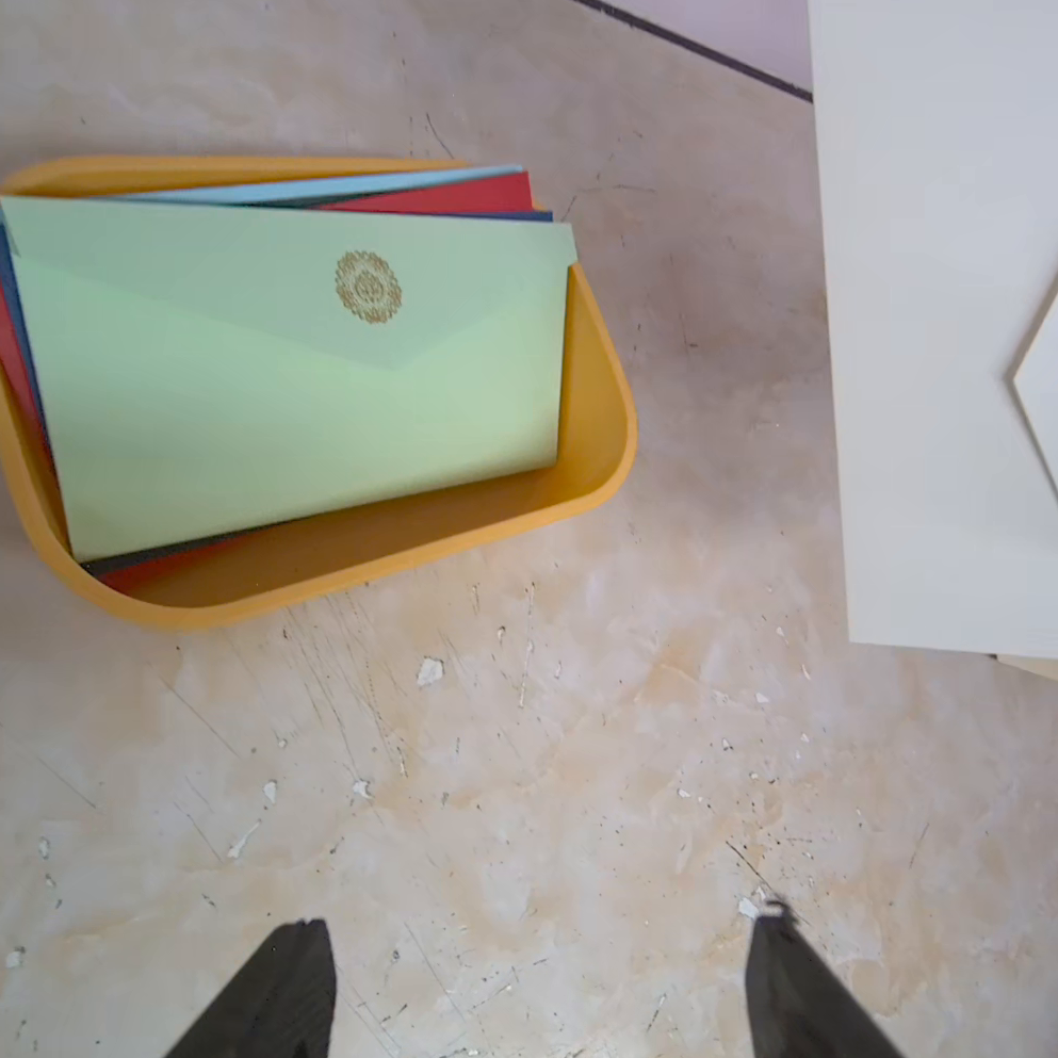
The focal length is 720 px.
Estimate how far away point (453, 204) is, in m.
0.309
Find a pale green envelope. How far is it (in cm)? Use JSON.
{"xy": [285, 364], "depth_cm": 25.9}
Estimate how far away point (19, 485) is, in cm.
21.3
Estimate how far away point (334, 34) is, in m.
0.400
